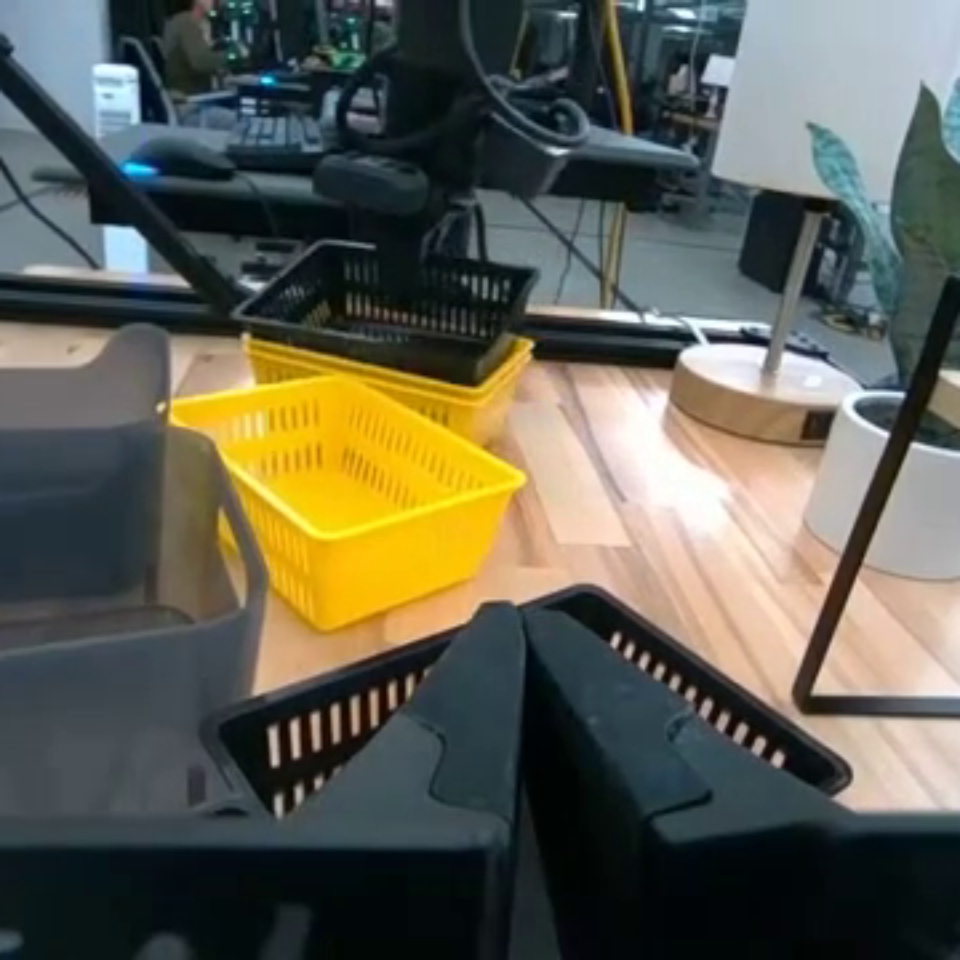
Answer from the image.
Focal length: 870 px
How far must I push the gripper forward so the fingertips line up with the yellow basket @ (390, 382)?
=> 39.2 cm
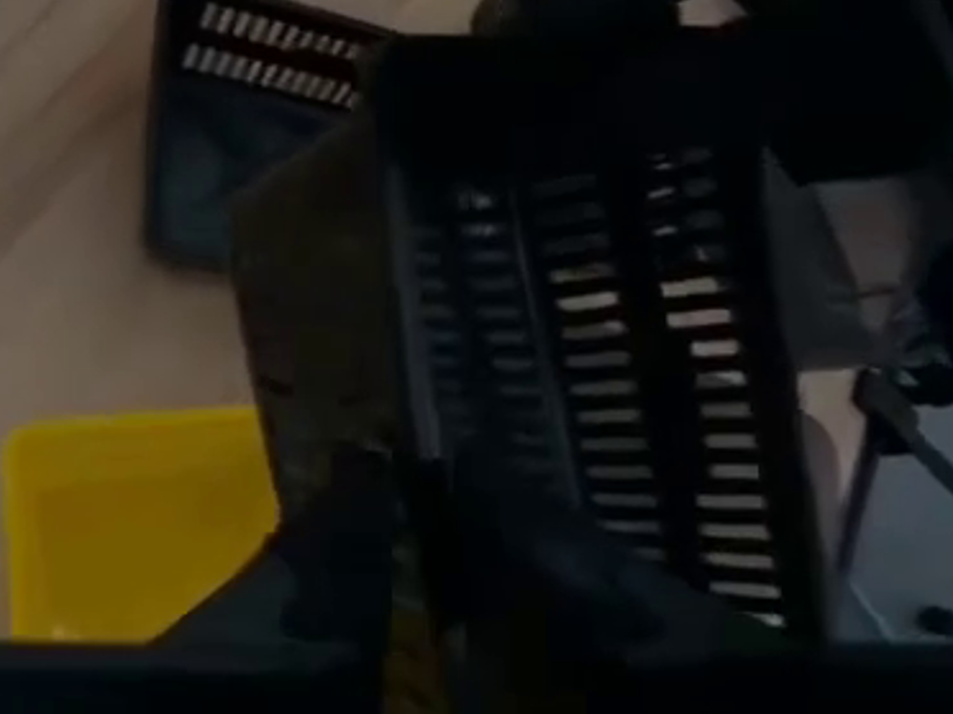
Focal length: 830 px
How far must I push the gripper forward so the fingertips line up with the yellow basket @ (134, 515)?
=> 17.1 cm
